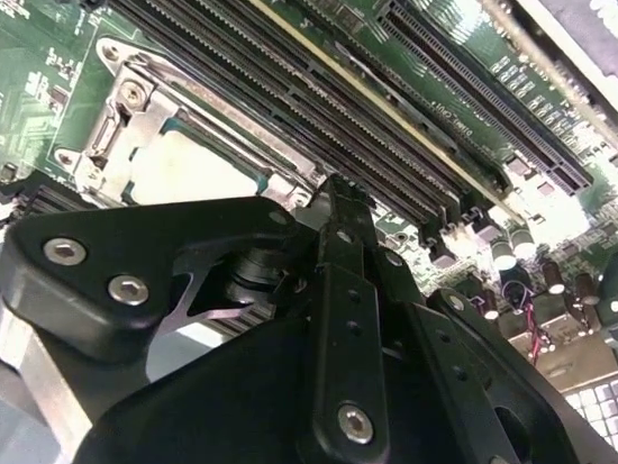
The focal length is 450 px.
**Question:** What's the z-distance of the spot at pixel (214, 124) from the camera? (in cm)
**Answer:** 15.5 centimeters

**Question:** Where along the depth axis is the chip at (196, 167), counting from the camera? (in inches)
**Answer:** 6.4 inches

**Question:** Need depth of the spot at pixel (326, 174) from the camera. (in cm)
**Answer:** 16.3 centimeters

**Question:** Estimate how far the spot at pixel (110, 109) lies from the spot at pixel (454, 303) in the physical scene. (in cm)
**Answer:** 12.8 centimeters

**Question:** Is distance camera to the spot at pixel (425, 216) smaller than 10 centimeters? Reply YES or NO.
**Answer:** NO

